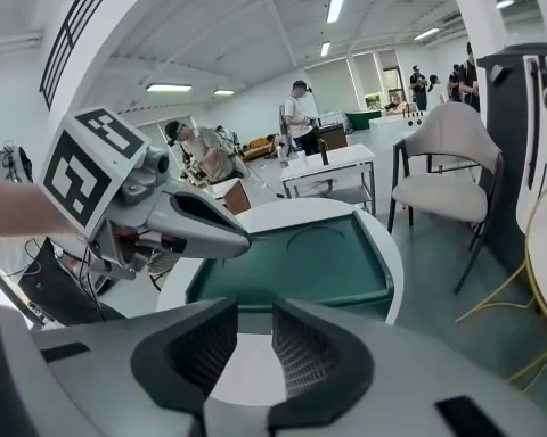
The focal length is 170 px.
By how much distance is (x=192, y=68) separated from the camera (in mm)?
2434

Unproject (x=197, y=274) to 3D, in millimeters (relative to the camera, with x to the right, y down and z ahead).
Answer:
(-111, 85, 232)

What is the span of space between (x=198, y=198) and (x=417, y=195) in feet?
2.856

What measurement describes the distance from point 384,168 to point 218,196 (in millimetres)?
2547

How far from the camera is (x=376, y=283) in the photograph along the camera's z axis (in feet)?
0.503

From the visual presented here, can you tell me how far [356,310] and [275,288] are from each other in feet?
0.299

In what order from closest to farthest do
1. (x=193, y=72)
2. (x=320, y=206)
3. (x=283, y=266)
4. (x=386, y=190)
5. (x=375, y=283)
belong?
1. (x=375, y=283)
2. (x=283, y=266)
3. (x=320, y=206)
4. (x=386, y=190)
5. (x=193, y=72)

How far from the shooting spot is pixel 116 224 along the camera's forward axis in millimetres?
91

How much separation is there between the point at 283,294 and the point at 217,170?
1.886 meters

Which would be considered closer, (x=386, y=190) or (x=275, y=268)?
(x=275, y=268)

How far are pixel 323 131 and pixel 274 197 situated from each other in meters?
1.585

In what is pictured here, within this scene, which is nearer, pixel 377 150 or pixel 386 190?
pixel 386 190

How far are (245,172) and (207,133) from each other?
0.649m

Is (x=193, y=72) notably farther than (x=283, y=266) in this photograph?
Yes

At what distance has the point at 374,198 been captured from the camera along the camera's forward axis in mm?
1239

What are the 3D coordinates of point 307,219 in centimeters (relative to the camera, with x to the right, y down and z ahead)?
(8.3, 0.1, 41.8)

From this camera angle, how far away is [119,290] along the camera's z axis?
1396mm

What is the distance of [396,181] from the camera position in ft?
2.501

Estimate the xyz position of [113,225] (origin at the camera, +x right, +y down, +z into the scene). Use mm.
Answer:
(-112, 6, 91)

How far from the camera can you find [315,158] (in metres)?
1.398

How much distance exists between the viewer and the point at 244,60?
121.19 inches

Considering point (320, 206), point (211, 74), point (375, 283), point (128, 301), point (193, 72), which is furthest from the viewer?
point (211, 74)

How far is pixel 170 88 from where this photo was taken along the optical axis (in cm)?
230.6
